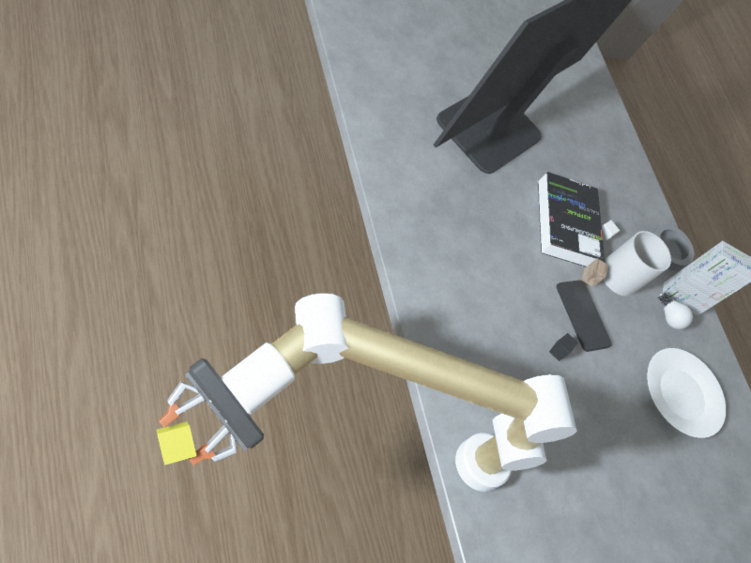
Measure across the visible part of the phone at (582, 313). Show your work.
Physical size ≈ 14.5 cm
Opposite edges: (569, 282), (598, 349)
Size in pixels = √((598 - 569)² + (349 - 282)²) = 73 px
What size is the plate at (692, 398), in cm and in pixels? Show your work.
Physical size ≈ 18.4 cm
Opposite edges: (652, 358), (720, 427)
Size in pixels = √((720 - 652)² + (427 - 358)²) = 97 px
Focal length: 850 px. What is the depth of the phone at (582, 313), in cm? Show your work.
Distance from the camera = focal length × physical size / size in pixels = 850 × 14.5 / 73 = 168.8 cm
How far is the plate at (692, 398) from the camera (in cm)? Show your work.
Distance from the camera = focal length × physical size / size in pixels = 850 × 18.4 / 97 = 161.2 cm
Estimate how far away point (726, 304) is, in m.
2.93
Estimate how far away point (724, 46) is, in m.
3.74
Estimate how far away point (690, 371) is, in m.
1.70
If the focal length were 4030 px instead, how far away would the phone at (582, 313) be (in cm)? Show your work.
Distance from the camera = focal length × physical size / size in pixels = 4030 × 14.5 / 73 = 800.5 cm
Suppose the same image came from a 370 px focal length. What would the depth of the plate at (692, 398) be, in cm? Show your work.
Distance from the camera = focal length × physical size / size in pixels = 370 × 18.4 / 97 = 70.2 cm
